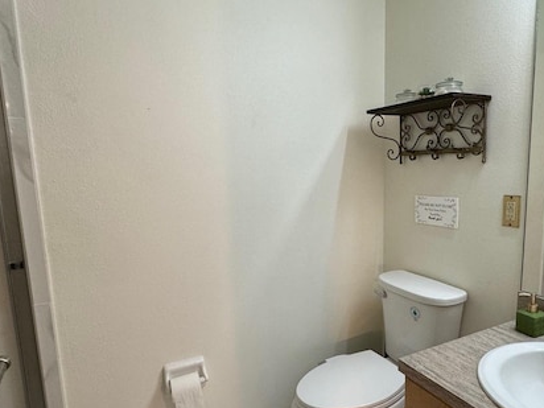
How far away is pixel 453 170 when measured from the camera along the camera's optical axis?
1.46 m

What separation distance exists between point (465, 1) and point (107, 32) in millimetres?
1310

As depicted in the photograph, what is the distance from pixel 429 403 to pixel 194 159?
1.18 m

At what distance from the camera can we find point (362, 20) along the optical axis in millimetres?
1776

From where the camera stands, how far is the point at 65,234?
144 centimetres

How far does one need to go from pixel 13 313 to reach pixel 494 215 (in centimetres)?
172

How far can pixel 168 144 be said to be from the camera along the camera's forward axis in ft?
4.98

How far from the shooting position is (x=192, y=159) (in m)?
1.55

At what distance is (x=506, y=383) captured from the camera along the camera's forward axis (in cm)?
86

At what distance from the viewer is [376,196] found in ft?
6.17

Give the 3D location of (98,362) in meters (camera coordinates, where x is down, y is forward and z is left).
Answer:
(0.60, 1.50, 0.64)

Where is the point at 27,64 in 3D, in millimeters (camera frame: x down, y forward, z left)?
(-445, 1370, 768)

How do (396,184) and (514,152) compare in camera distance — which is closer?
(514,152)

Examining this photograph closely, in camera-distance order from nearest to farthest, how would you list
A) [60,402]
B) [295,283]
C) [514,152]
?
[514,152]
[60,402]
[295,283]

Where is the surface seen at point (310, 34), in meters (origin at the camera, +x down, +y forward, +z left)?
(-0.74, 1.68, -0.19)

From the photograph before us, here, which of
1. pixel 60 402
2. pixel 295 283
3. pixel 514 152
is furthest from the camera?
pixel 295 283

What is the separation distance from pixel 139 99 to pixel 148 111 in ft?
0.16

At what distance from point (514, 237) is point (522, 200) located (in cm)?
14

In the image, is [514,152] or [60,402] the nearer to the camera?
[514,152]

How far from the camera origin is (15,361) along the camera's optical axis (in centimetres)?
140

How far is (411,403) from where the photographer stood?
38.0 inches

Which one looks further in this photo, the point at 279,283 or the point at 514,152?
the point at 279,283

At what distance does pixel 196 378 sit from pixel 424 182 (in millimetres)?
1285
